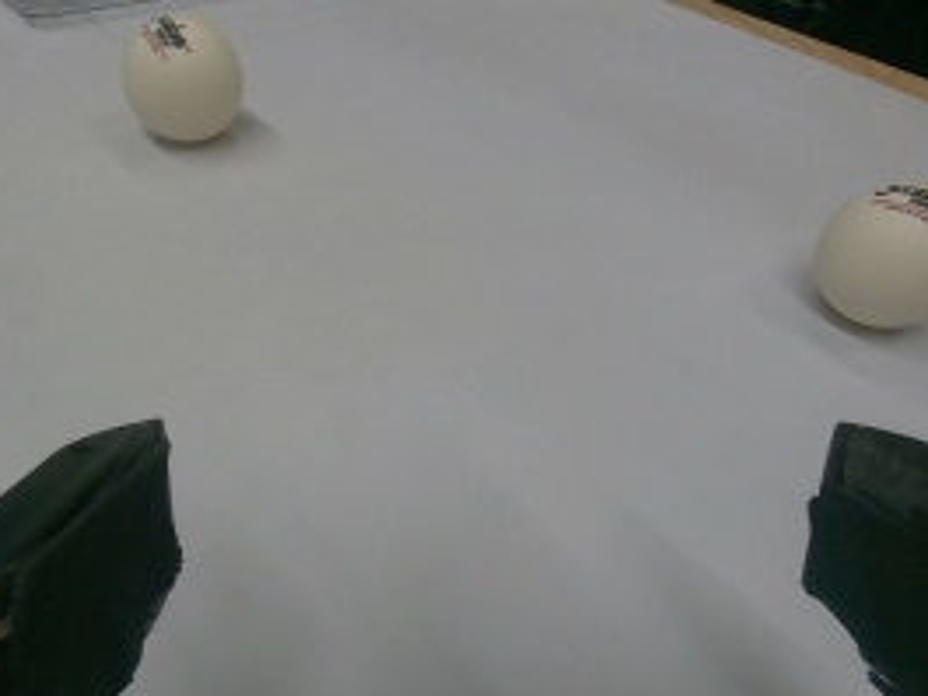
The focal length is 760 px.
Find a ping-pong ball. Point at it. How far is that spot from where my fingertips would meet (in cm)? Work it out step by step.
Where the fingertips would meet: at (472, 463), depth ≈ 11.2 cm
Ping-pong ball: at (901, 246), depth ≈ 19.5 cm
Forward = object depth - fingertip depth = 19.5 - 11.2 = 8.3 cm
Right of the fingertips ≈ 11.8 cm
Down from the fingertips ≈ -5.1 cm
Distance = √(forward² + right² + down²) = √(8.3² + 11.8² + (-5.1)²) = 15.3 cm
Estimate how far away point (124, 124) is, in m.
0.28
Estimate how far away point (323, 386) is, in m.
0.19
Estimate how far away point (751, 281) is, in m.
0.23
